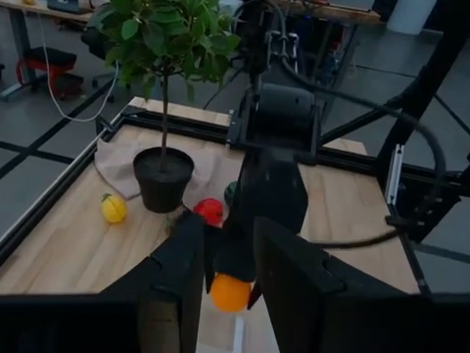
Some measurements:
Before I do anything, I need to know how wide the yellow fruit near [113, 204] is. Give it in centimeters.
5.0
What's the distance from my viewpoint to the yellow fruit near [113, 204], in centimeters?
61.0
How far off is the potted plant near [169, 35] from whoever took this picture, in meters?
0.414
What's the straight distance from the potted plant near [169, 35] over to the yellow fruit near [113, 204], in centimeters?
33.2
